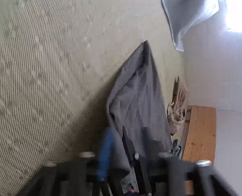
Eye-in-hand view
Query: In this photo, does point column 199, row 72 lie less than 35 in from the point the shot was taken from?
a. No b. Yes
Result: a. No
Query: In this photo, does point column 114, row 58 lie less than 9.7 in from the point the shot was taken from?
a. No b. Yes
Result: b. Yes
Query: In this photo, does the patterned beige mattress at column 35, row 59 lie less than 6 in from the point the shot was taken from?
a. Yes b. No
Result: a. Yes
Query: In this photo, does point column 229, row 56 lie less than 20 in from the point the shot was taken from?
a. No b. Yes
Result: a. No
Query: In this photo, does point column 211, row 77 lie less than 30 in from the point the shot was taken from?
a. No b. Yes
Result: a. No
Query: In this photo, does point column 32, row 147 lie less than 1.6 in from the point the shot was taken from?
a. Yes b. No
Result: b. No
